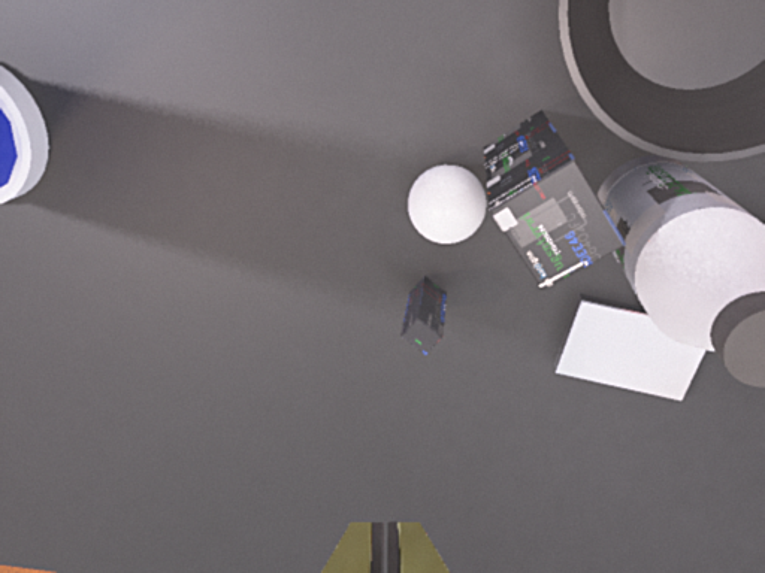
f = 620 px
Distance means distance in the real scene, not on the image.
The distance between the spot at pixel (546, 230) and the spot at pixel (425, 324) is 11.0 centimeters.
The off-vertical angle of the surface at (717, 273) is 25 deg.
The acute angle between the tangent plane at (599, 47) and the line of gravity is 35 deg.
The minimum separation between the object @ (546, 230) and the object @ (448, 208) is 1.0 centimeters.
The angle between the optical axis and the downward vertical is 26 deg.
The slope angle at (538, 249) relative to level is 0 deg.
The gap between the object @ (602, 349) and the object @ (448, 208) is 8.0 centimeters.
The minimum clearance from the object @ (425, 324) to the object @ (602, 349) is 7.8 centimeters.
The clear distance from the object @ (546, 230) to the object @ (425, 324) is 7.1 centimeters.
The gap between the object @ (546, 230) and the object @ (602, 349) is 6.7 centimeters.
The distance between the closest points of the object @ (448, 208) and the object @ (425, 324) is 3.3 centimeters.
